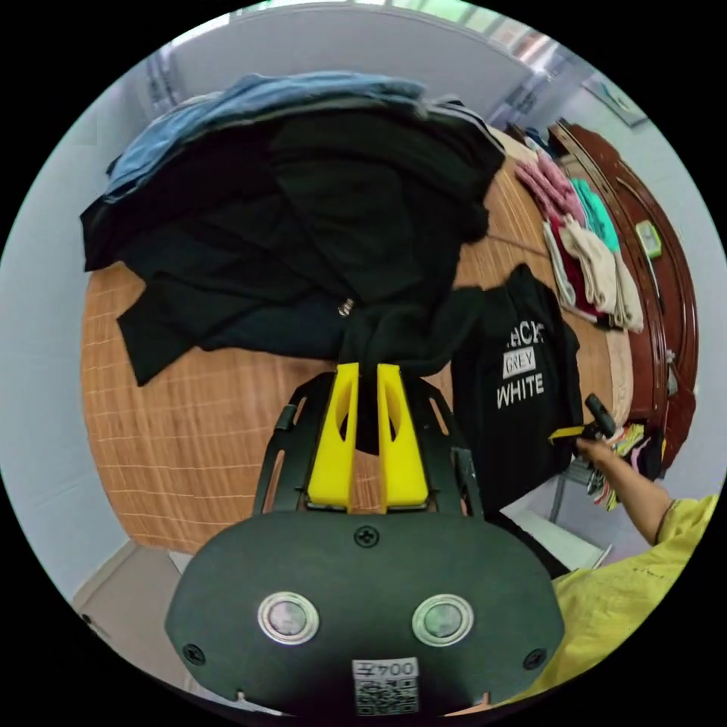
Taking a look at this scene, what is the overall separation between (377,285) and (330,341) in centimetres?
14.3

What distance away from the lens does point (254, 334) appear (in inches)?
15.25

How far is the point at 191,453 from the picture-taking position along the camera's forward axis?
0.369m

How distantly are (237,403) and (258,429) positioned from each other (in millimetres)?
71

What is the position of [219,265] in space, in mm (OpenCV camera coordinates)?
(-290, -208, 336)

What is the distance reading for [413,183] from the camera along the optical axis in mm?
327

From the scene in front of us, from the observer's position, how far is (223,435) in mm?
392

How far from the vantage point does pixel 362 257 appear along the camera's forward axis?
0.385 meters

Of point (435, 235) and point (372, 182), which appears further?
point (435, 235)

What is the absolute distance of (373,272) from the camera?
39.6 centimetres

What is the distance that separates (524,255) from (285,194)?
788mm

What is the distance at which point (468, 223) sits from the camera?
0.452 meters

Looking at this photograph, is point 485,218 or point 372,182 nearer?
point 372,182

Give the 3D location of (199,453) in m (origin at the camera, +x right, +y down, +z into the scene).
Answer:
(-0.377, 0.188, 0.374)

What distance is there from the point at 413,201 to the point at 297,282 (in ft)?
0.965

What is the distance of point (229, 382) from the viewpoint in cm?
40.1

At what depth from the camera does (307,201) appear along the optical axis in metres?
0.303

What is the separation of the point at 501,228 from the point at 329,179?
638mm

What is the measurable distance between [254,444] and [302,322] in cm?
27.7

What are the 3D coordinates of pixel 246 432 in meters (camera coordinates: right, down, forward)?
(-0.255, 0.132, 0.403)
